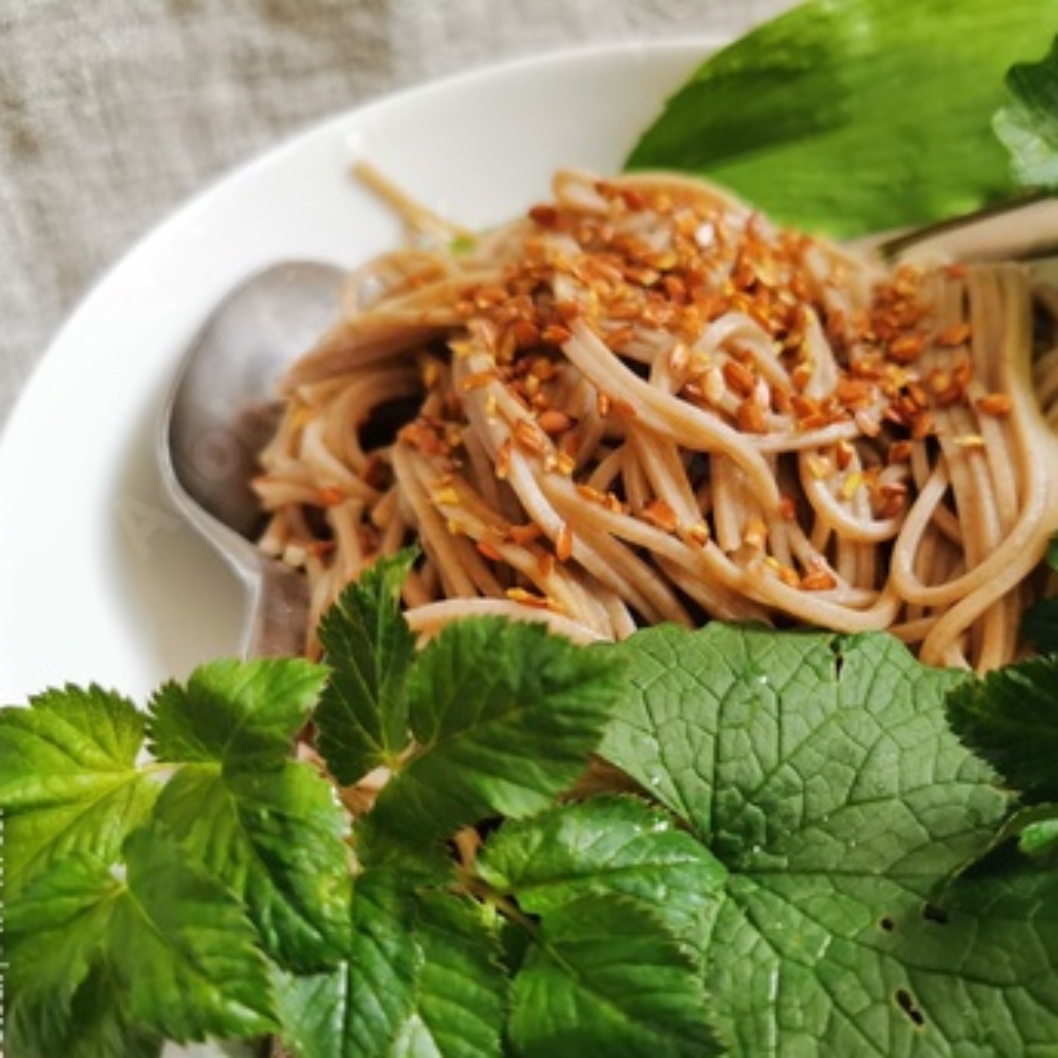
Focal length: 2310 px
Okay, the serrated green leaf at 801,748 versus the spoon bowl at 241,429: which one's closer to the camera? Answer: The serrated green leaf
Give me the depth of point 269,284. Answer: Approximately 37.7 cm
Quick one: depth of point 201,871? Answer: Approximately 24.5 cm
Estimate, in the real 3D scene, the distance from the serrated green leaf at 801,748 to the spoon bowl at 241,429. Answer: Approximately 12.5 cm
